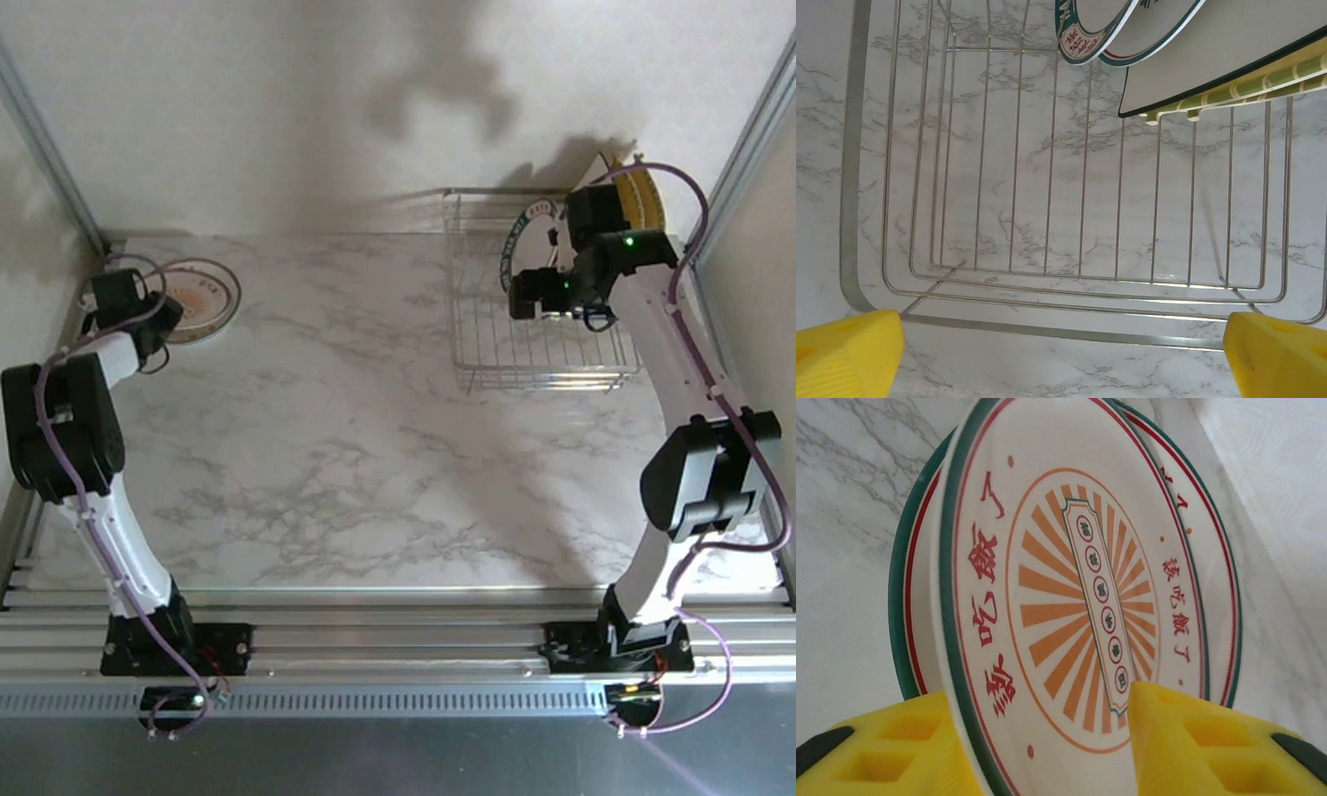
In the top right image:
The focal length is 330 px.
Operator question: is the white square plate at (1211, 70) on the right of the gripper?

yep

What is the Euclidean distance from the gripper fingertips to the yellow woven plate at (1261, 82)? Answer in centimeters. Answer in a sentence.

From the fingertips, the distance to the yellow woven plate at (1261, 82) comes to 18.2 cm.

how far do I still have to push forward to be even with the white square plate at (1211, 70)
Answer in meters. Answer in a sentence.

Along the gripper's pointing direction, the white square plate at (1211, 70) lies ahead of the fingertips by 0.136 m.

